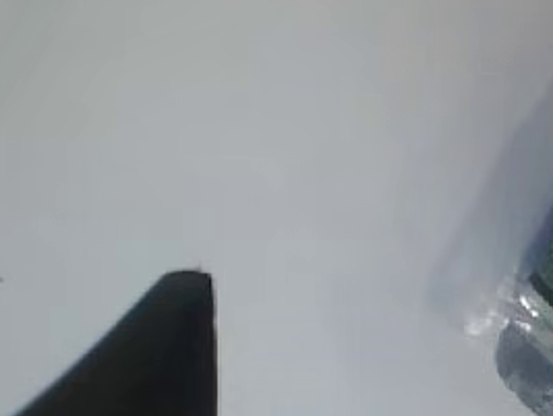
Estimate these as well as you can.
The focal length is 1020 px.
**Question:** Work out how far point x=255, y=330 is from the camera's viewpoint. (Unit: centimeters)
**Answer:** around 36.9cm

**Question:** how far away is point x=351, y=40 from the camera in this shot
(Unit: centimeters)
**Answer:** around 34.5cm

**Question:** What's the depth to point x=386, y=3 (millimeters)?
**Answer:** around 341mm

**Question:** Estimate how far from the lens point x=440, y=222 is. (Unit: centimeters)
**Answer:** around 35.3cm

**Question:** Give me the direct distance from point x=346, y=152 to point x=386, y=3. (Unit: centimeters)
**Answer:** around 5.3cm

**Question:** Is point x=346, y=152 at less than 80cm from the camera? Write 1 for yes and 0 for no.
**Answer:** 1

